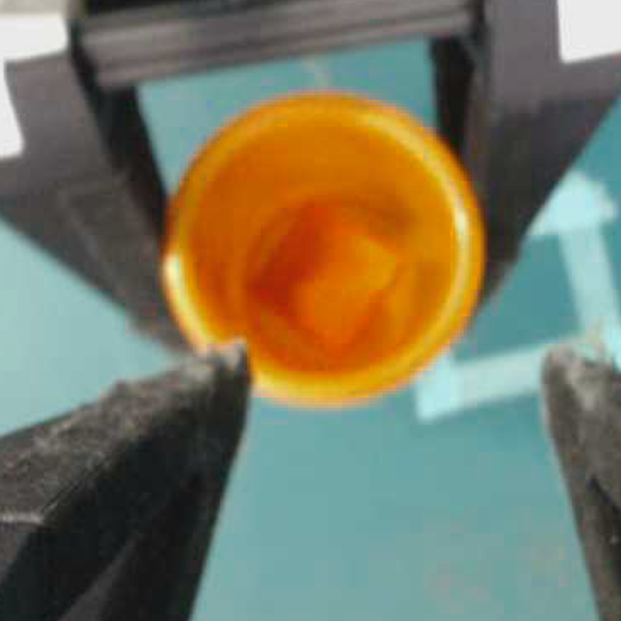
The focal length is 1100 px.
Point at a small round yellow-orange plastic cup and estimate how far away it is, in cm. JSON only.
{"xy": [327, 230], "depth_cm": 21.0}
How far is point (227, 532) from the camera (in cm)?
29.6
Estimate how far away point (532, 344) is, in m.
0.296
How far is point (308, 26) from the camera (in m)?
0.171
